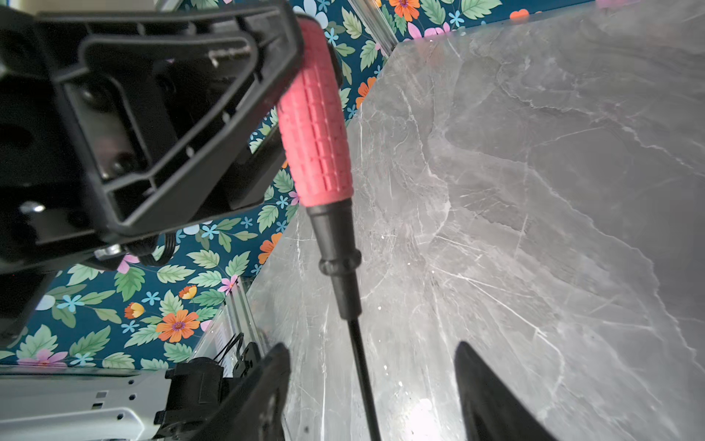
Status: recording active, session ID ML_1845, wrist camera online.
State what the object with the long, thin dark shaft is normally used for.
It is normally used for tightening or loosening screws.
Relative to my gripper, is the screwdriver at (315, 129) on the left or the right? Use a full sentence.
The side of the gripper that the screwdriver at (315, 129) is on is the left.
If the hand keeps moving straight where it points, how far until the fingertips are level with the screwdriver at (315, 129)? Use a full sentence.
In the gripper's forward direction, the gap from the tips to the screwdriver at (315, 129) measures 0.021 m.
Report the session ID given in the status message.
The session ID is ML_1845.
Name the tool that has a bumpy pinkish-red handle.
It is a screwdriver.
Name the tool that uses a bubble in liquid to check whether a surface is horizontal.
A spirit level
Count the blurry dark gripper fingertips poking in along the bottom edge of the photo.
Two
